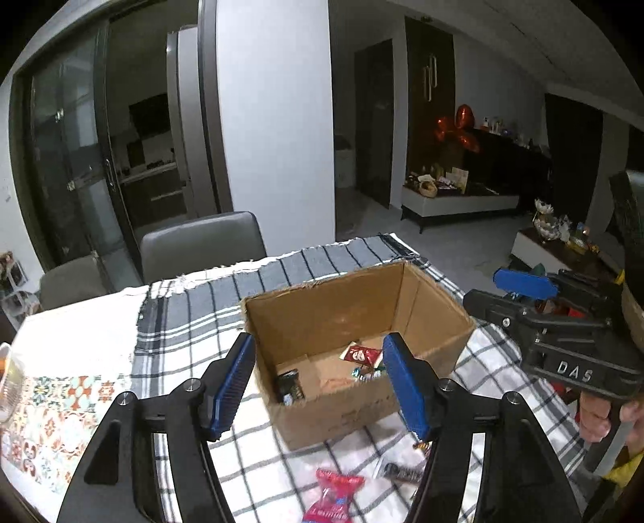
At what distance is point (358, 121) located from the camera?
9.557 feet

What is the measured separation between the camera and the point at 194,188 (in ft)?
4.358

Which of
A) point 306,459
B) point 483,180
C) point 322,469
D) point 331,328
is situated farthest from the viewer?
point 483,180

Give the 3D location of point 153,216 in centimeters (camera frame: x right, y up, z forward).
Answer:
(-223.1, 78.0, 274.1)

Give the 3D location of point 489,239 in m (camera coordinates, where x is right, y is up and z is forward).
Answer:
(1.862, 0.382, 2.231)

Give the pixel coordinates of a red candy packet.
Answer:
(332, 497)

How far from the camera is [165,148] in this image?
2594mm

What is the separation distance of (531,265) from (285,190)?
1907 millimetres

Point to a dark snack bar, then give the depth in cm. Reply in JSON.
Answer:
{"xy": [399, 471], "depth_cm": 21.8}

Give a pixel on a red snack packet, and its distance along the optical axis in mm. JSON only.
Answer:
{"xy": [359, 355], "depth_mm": 375}

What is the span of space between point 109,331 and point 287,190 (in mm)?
1144

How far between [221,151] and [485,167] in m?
2.895

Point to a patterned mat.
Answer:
[56, 410]

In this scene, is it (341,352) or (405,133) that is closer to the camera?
(341,352)

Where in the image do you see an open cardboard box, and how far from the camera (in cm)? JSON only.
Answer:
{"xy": [439, 312], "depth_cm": 29.2}

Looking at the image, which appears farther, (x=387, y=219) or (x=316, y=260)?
(x=387, y=219)

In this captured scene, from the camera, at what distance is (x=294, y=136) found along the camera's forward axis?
1168 mm

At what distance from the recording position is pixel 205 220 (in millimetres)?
639

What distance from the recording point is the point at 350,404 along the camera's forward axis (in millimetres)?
211

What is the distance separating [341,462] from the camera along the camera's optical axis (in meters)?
0.248

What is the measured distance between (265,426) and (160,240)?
1.883ft

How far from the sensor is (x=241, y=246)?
66.1 cm
